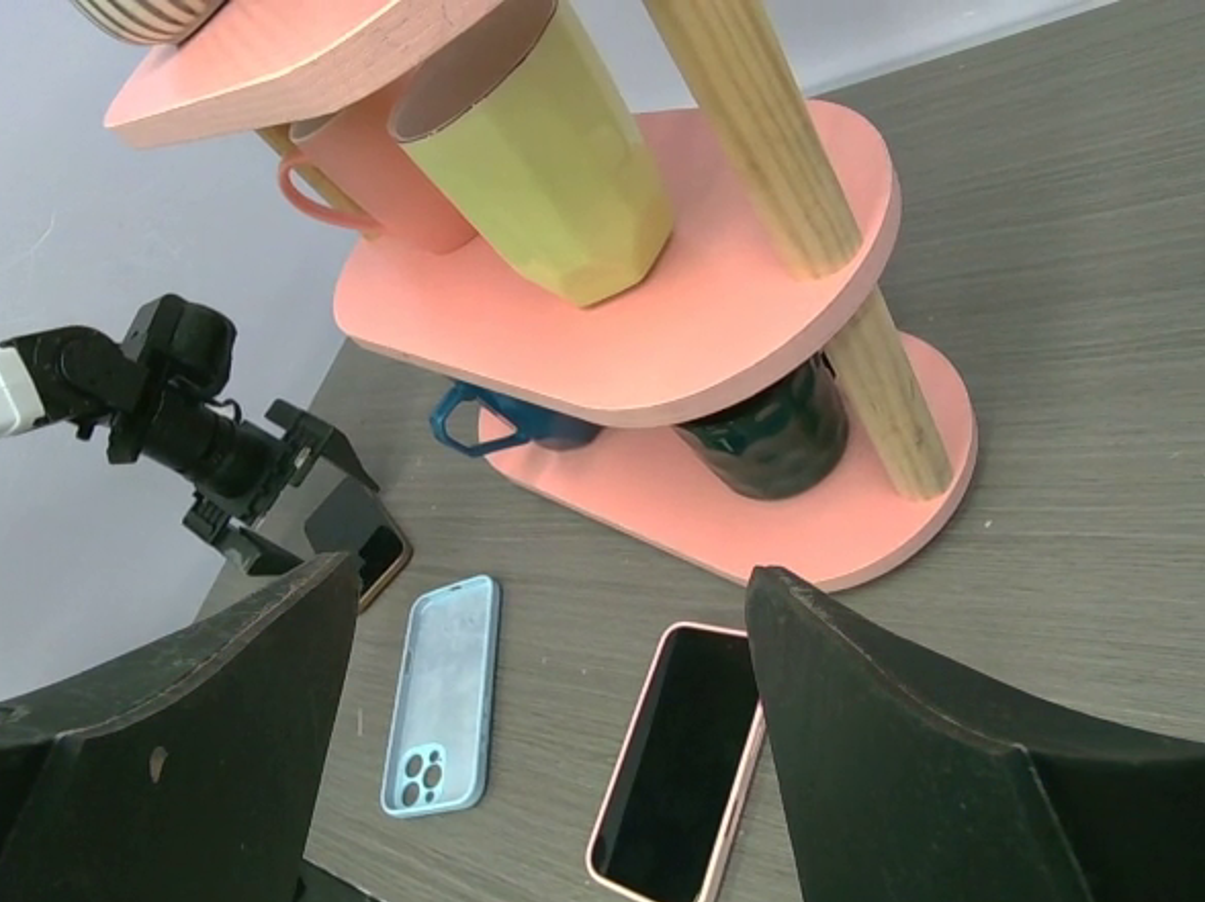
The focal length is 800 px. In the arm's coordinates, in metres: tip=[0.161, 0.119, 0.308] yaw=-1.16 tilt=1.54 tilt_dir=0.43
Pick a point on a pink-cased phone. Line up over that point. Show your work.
Pink-cased phone: pixel (729, 827)
Where the gripper would land: (945, 883)
Gap right in the picture ≈ -0.093 m
Gap up in the picture ≈ 0.035 m
Picture right, in the arm's axes = (cos(yaw), sin(yaw)) = (cos(-1.16), sin(-1.16)) = (0.399, -0.917)
Picture up, in the arm's axes = (-sin(yaw), cos(yaw)) = (0.917, 0.399)
Move = gap right × picture right + gap up × picture up = -0.093 × (0.399, -0.917) + 0.035 × (0.917, 0.399) = (-0.005, 0.099) m
Target = tip + move = (0.161, 0.119) + (-0.005, 0.099) = (0.156, 0.218) m
Length of the move = √((-0.005)² + 0.099²) = 0.099 m
Lined up to begin with (within 0.02 m)? 0.099 ≥ 0.02, so no
